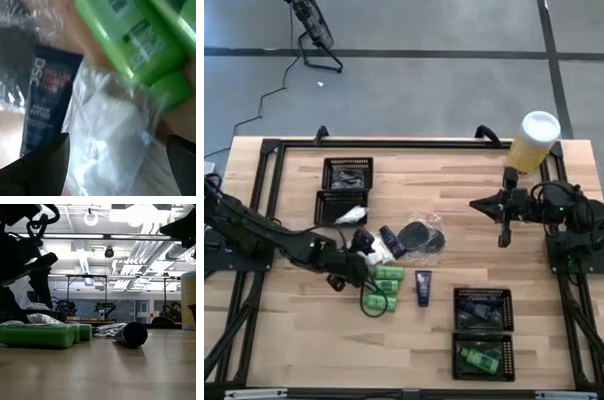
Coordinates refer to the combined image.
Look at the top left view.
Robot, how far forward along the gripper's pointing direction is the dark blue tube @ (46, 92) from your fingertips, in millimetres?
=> 67
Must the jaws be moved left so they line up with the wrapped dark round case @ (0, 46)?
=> yes
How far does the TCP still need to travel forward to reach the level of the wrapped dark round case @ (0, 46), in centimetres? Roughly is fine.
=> 11
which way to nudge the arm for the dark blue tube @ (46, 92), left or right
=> left
